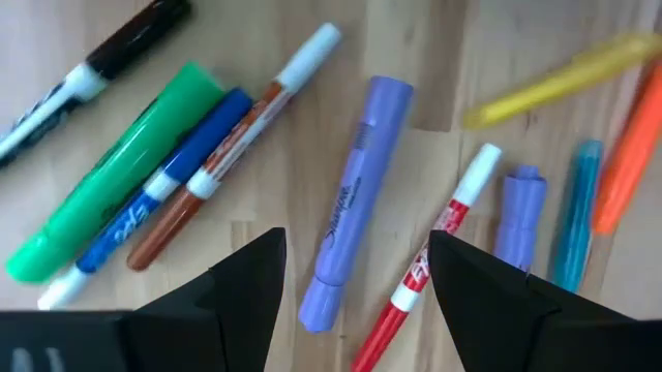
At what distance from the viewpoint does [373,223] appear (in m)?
0.168

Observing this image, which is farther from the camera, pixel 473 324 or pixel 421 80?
pixel 421 80

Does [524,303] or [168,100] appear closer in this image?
[524,303]

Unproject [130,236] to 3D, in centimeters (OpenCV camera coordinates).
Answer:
(-9.5, 2.2, 15.6)

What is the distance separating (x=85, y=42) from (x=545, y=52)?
0.202 metres

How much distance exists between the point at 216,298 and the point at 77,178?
5.03 inches

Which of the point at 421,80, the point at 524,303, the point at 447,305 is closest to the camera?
the point at 524,303

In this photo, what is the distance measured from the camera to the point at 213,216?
159 millimetres

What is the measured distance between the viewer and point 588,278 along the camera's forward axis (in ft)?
0.637

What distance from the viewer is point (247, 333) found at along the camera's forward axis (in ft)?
0.230

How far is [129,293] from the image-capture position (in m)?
0.165

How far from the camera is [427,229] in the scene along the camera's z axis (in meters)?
0.172

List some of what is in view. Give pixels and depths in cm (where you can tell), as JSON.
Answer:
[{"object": "thick lavender highlighter", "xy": [355, 202], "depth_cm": 14.8}, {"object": "pale wooden tabletop", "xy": [454, 62], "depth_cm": 15.3}, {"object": "thin red-and-white marker", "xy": [426, 271]}]

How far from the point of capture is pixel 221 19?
13.9 centimetres

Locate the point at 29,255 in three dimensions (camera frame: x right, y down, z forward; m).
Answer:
(-0.132, 0.029, 0.144)

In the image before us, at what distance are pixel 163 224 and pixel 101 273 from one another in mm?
44

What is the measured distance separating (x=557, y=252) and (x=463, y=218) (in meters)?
0.060

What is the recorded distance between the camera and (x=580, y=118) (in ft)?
0.542
